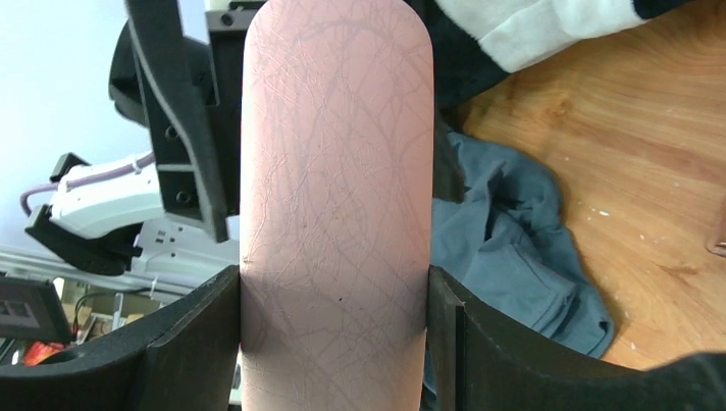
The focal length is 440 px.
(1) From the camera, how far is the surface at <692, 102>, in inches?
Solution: Around 11.8 inches
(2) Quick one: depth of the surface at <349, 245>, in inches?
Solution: Around 4.8 inches
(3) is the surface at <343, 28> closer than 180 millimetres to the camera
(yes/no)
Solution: Yes
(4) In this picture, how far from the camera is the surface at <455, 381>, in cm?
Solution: Around 10.5 centimetres
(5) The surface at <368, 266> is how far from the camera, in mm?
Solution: Around 124 millimetres
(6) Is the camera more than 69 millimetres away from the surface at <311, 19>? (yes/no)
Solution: Yes
